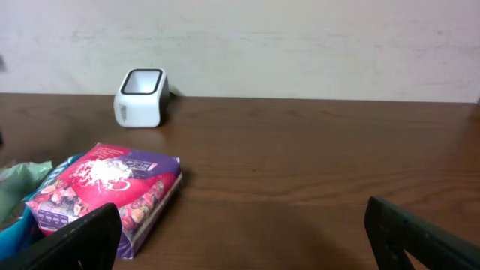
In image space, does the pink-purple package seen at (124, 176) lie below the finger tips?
no
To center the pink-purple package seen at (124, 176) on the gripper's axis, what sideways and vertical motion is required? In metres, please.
0.127 metres left, then 0.083 metres down
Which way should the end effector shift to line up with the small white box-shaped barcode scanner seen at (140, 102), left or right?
left
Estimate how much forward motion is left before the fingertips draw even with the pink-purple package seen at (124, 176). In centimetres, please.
15.2 centimetres
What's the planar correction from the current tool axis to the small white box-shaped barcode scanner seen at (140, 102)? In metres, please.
0.186 metres left, then 0.065 metres down
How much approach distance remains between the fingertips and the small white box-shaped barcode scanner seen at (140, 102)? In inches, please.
14.5 inches
